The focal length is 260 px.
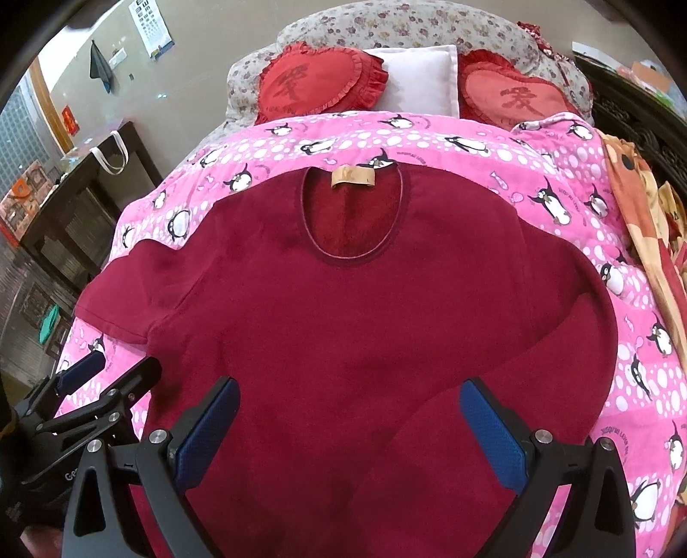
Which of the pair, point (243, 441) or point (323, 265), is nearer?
point (243, 441)

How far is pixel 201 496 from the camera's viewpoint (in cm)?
14.8

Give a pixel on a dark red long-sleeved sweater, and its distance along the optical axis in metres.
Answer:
[343,326], 0.191 metres

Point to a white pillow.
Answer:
[421, 77]

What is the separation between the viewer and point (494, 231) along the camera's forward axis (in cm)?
18.5

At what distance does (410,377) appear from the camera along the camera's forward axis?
16.5 centimetres

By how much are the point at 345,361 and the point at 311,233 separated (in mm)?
125

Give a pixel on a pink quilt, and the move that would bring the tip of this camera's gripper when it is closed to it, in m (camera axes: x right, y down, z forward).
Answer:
(536, 171), offset (0.211, -0.185, 0.080)

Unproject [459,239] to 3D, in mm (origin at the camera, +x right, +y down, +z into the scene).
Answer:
(90, -52, 192)

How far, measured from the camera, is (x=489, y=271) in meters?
0.175

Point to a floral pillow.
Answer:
[386,30]

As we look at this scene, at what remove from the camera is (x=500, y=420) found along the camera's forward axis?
0.073m

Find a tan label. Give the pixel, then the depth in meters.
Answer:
(352, 177), 0.225 meters

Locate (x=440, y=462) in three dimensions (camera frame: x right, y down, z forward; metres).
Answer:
(0.059, 0.097, 0.135)

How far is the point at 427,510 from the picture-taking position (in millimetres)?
122

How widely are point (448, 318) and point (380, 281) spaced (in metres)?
0.059

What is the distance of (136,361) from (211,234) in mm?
176

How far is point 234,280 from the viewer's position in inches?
9.53

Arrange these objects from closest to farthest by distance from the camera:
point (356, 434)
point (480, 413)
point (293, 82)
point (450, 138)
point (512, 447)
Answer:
point (512, 447)
point (480, 413)
point (356, 434)
point (450, 138)
point (293, 82)

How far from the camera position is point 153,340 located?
20.3 cm

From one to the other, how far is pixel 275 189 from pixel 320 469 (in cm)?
25.6

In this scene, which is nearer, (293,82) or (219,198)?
(219,198)
